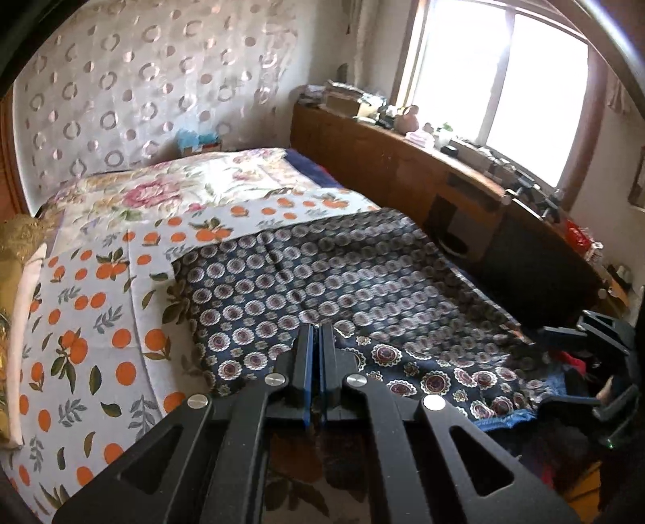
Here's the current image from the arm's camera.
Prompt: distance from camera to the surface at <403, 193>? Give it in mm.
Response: Estimated at 1403 mm.

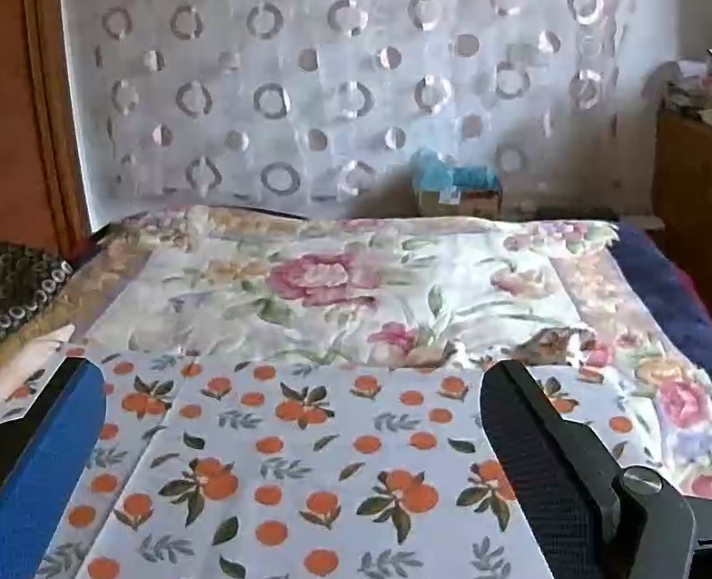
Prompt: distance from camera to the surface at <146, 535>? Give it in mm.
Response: Estimated at 334 mm.

